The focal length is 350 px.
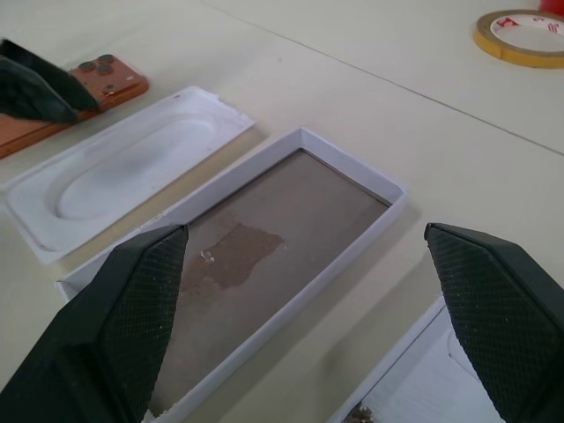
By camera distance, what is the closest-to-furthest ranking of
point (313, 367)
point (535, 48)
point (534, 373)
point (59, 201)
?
point (534, 373) < point (313, 367) < point (59, 201) < point (535, 48)

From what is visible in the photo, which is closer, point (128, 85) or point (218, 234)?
point (218, 234)

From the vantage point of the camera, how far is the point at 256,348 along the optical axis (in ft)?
0.55

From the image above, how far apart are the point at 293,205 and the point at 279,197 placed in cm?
1.2

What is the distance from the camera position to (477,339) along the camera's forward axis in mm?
77

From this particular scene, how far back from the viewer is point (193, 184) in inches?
9.85

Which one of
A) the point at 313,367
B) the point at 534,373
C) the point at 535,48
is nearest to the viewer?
the point at 534,373

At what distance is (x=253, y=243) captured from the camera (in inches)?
8.27

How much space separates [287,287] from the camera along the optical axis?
0.621 ft

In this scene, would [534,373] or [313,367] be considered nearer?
[534,373]

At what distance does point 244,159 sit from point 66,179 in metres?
0.14

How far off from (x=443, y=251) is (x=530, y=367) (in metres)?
0.04

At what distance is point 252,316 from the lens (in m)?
0.18

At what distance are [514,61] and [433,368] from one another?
0.31 meters

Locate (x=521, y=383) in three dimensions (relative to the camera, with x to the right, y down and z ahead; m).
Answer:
(0.045, 0.032, 0.064)

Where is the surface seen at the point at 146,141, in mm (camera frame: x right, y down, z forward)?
(-108, -58, 287)

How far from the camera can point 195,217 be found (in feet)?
0.75

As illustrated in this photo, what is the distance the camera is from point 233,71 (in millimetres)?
354

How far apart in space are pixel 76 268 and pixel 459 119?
0.29 meters

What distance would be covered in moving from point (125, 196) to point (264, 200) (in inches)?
3.94

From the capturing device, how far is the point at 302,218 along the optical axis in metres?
0.22

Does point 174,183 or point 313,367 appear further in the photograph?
point 174,183

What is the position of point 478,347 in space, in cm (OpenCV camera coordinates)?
(4.5, 3.0, 7.6)
